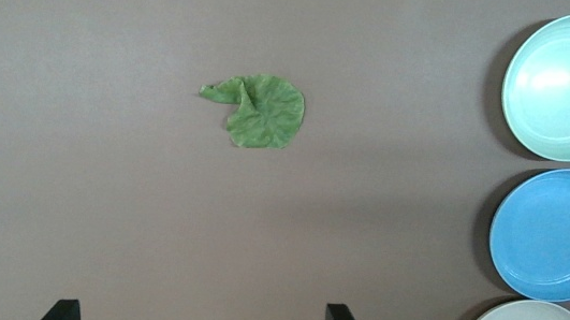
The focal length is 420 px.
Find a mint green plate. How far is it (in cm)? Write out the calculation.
Location: (538, 75)
Edges: (536, 32), (536, 153)
Span in pixels = 153 − 32 = 121 px
Real span ≈ 16.4 cm
Depth = focal length × real span / span in pixels = 420 × 16.4 / 121 = 56.9 cm
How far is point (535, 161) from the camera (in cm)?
60.1
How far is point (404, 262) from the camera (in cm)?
62.5
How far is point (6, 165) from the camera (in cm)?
61.3
